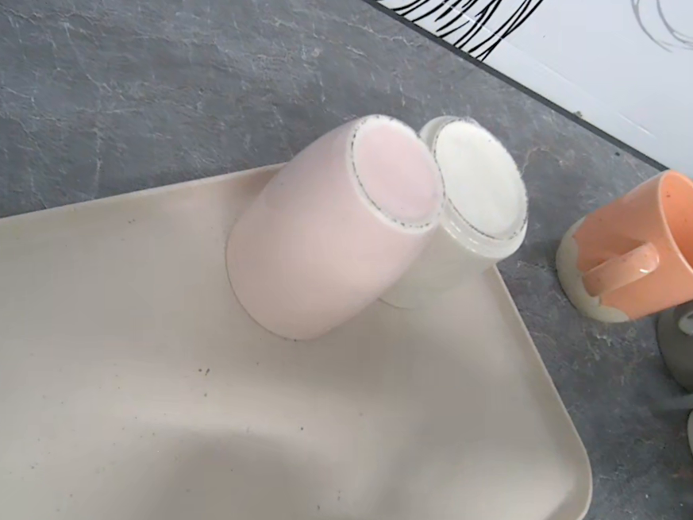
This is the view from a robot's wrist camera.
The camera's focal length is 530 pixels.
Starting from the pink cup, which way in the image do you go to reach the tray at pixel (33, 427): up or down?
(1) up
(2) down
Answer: 2
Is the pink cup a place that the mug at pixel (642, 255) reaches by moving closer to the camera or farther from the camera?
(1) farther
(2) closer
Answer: 2
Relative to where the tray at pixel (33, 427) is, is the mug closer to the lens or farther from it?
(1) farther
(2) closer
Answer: 1
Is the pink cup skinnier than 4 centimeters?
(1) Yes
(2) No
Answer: 2
